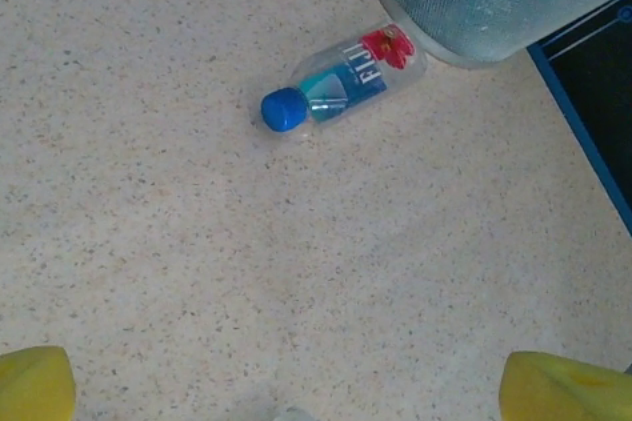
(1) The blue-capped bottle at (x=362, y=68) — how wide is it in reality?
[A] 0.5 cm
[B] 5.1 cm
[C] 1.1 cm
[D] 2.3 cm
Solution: B
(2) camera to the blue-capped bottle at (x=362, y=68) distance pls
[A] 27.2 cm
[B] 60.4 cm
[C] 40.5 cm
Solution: C
